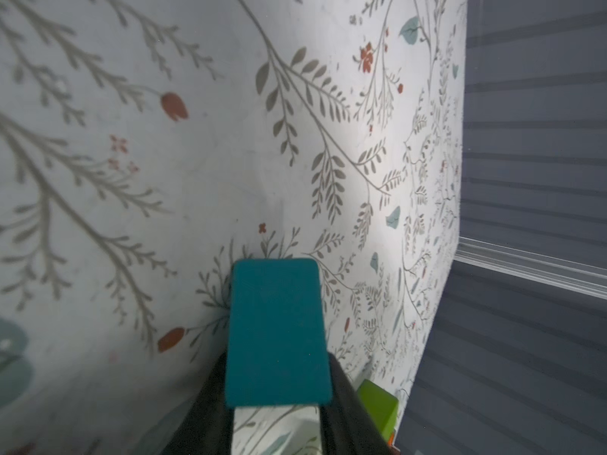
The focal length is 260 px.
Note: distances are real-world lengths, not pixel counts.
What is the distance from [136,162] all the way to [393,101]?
0.153m

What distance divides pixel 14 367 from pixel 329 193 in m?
0.114

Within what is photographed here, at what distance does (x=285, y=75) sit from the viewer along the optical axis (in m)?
0.089

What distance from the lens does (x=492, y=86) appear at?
0.359 meters

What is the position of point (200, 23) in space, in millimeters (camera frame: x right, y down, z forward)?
(-27, -49, 62)

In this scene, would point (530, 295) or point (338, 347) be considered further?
point (530, 295)

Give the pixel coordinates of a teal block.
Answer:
(275,330)

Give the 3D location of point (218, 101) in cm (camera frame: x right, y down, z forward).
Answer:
(-2.5, -3.4, 7.1)

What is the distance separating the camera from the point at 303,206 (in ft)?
0.366

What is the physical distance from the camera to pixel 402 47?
0.156 m

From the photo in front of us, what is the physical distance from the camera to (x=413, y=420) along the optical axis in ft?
1.659

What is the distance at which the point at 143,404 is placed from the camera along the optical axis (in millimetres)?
71

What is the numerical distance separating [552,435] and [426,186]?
0.461 meters

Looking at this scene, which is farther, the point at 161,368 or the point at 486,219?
the point at 486,219

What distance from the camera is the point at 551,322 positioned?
0.510m

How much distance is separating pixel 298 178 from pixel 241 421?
0.098 m

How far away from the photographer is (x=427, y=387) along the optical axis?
1.718ft
